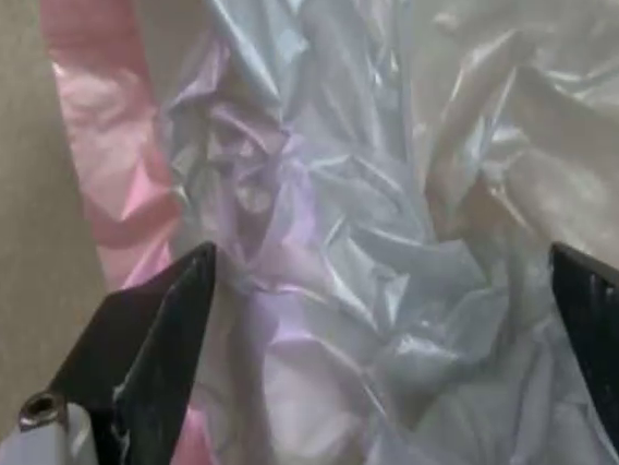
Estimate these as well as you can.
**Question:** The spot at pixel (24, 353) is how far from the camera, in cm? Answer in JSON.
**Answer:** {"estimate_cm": 35}

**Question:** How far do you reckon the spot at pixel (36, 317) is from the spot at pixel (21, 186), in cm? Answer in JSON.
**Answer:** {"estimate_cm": 7}

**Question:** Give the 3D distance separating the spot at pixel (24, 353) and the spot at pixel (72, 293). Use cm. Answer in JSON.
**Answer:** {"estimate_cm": 4}

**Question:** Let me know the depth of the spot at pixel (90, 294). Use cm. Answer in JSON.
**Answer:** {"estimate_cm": 37}

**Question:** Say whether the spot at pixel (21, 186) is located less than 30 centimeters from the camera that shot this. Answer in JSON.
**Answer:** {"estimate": false}

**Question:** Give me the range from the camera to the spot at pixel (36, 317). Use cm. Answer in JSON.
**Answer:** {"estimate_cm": 36}

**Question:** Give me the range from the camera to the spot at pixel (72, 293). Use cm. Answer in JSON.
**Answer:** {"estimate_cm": 37}

